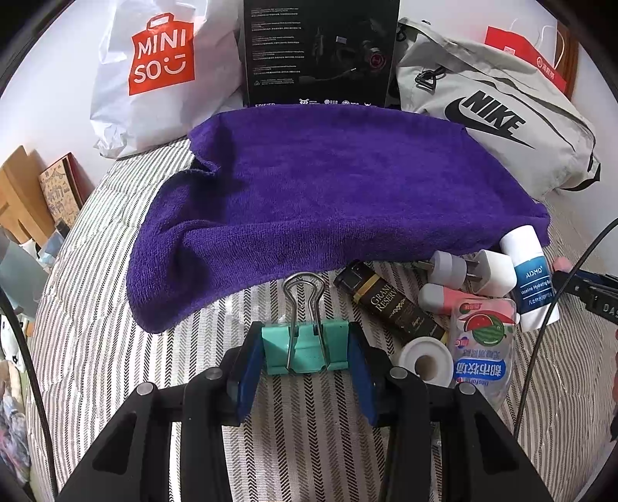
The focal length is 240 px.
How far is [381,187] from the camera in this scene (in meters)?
0.190

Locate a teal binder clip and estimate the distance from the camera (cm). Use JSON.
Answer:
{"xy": [309, 351], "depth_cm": 11.0}

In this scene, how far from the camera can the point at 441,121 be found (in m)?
0.245

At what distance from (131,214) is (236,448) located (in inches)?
8.55

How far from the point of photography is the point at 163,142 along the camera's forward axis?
0.255 m

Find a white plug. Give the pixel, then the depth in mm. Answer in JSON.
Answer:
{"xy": [479, 270], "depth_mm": 130}

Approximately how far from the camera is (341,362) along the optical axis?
0.112 m

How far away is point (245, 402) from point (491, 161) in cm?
33.0

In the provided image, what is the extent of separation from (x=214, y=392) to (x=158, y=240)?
0.269 feet

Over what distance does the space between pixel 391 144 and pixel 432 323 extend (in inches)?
8.66

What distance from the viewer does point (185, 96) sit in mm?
204

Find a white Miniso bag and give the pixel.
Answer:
(155, 70)

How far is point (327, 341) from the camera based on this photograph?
0.361 feet

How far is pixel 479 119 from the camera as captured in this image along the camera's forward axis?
21.6 centimetres

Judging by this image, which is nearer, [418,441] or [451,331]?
[418,441]

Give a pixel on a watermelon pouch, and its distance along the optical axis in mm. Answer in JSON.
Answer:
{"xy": [483, 348], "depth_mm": 85}

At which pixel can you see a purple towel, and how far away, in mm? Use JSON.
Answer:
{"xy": [328, 193], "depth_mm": 183}

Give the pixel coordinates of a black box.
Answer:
[321,50]

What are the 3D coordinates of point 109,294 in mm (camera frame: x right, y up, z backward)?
(-149, -21, -134)

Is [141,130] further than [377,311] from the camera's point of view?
Yes

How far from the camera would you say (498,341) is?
0.271ft

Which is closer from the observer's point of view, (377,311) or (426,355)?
(426,355)

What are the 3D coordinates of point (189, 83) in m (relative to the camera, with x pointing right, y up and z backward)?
(-0.137, 0.217, -0.190)
